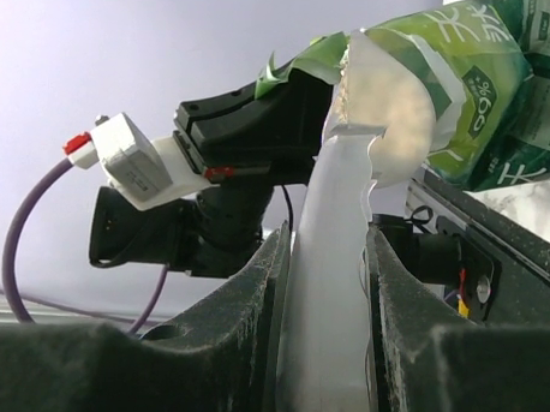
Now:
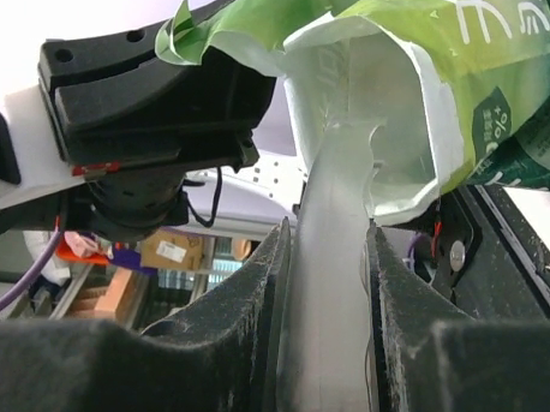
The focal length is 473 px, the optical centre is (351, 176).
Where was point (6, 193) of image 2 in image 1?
[164, 189]
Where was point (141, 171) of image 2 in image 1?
[243, 187]
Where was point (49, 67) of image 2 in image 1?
[187, 112]
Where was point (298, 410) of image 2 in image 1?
moved
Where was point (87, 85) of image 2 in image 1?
[214, 123]
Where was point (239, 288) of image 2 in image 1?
on the gripper
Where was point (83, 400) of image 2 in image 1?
on the gripper
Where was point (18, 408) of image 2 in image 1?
on the gripper
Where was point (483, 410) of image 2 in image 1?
on the gripper
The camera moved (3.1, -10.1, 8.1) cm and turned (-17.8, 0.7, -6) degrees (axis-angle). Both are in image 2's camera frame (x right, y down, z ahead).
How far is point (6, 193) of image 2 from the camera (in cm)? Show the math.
In image 1: (164, 189)
Lens distortion: small
Corrected for the turn = (164, 189) rotated by (17.8, -0.7, 6) degrees = (156, 17)
Shift in y = 17 - 193 = -176 px
Pixels from centre = 17 - 176 = -159 px
Depth = (focal length * move down - pixels from centre * move ahead) / shift = (473 * (-10.1) - (-159) * 8.1) / (-176) = (-4777.3 - (-1287.9)) / (-176) = -3489.4 / (-176) = 19.8 cm
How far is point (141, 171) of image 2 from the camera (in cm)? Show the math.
In image 1: (243, 187)
Lens distortion: small
Corrected for the turn = (243, 187) rotated by (17.8, -0.7, 6) degrees = (239, 24)
Shift in y = 24 - 171 = -147 px
Pixels from centre = 24 - 176 = -152 px
Depth = (focal length * move down - pixels from centre * move ahead) / shift = (473 * (-10.1) - (-152) * 8.1) / (-147) = (-4777.3 - (-1231.2)) / (-147) = -3546.1 / (-147) = 24.1 cm
